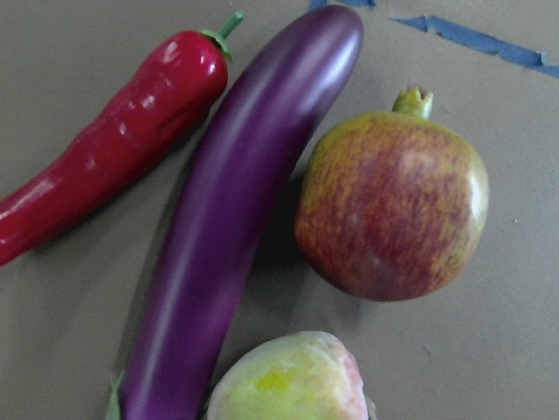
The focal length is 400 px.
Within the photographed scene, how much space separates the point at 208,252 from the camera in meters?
0.166

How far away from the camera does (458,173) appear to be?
13.8 centimetres

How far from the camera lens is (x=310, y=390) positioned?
153 mm

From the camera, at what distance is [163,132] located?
178mm

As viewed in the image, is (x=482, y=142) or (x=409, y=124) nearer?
(x=409, y=124)

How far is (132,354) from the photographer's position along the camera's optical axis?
0.173 metres

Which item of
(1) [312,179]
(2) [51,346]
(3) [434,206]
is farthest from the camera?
(2) [51,346]

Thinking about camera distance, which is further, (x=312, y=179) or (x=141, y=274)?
(x=141, y=274)

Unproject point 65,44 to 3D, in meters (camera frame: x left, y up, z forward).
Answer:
(0.107, 0.081, 0.200)

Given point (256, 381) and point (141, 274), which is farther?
point (141, 274)

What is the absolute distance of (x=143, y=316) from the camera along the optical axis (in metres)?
0.173

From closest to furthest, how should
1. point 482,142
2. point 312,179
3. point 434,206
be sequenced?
point 434,206, point 312,179, point 482,142

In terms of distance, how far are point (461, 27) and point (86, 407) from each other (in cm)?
27.2

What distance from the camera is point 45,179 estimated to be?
0.174 m

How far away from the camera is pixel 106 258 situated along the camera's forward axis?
197 millimetres

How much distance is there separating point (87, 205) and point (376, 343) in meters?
0.154

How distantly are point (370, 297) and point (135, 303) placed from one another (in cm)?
11.4

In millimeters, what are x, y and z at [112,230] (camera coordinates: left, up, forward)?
(82, -11, 197)

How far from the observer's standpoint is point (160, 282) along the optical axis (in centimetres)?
17.0

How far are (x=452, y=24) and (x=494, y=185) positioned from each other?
89 millimetres

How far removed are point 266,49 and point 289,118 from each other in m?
0.038

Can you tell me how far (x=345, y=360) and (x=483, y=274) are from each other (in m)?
0.096

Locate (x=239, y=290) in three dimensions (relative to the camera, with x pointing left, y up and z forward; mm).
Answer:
(18, -36, 177)
